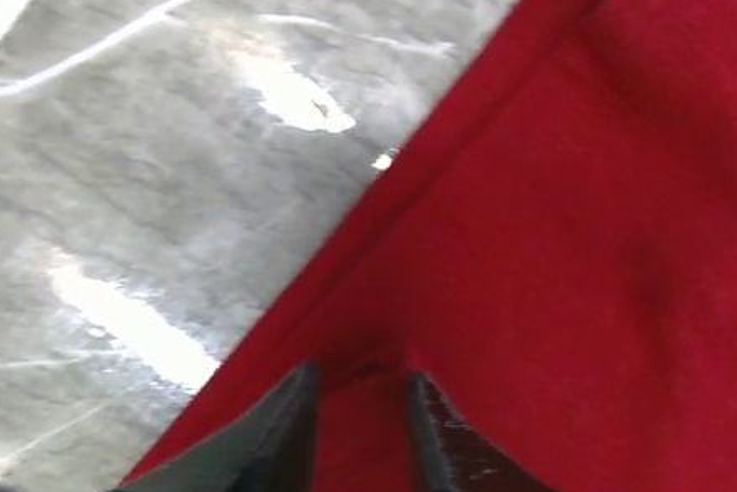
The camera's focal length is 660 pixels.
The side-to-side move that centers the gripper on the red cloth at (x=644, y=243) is 7.2 centimeters right.
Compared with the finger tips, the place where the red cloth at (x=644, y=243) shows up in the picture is higher.
